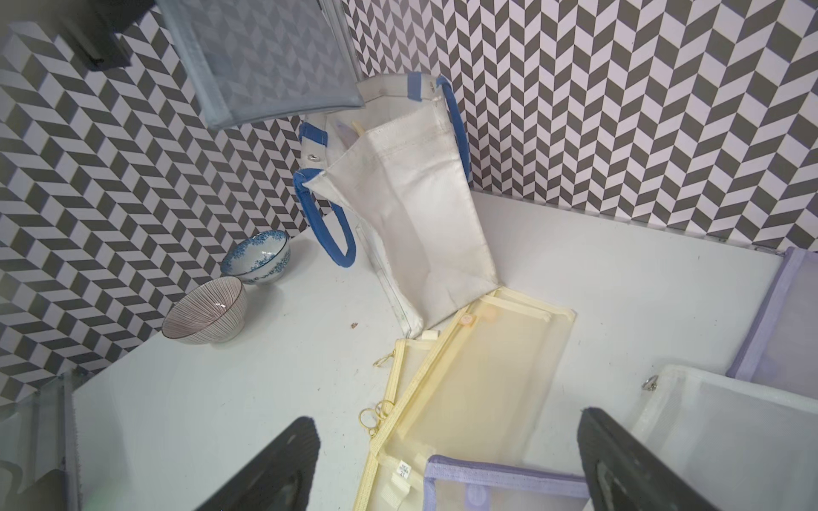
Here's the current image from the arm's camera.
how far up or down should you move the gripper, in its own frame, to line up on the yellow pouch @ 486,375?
Down: 0.160 metres

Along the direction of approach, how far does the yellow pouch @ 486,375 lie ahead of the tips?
0.177 metres

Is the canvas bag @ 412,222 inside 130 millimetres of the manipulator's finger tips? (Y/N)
N

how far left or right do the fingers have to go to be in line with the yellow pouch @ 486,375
Right: 0.062 metres

